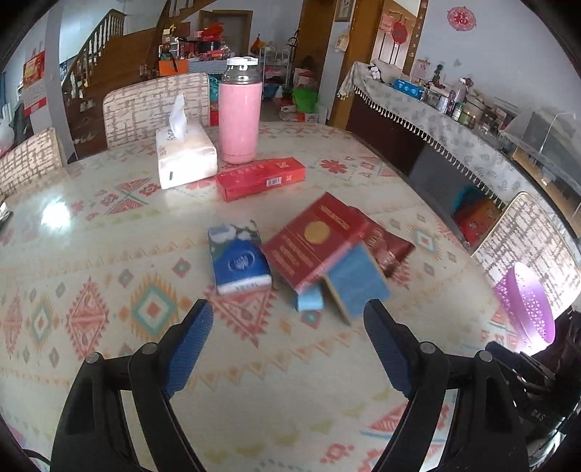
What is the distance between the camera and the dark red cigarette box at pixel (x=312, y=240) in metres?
0.200
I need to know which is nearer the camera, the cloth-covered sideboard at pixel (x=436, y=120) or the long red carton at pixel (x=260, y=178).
long red carton
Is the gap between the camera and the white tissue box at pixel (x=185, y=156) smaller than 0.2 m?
No
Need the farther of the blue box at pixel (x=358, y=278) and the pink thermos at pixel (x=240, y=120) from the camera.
pink thermos
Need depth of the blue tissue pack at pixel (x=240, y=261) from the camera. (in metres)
0.209
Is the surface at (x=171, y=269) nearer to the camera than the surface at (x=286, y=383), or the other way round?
surface at (x=286, y=383)
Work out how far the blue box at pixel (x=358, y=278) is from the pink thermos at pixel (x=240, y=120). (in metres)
0.287
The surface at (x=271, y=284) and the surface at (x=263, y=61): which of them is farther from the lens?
surface at (x=263, y=61)
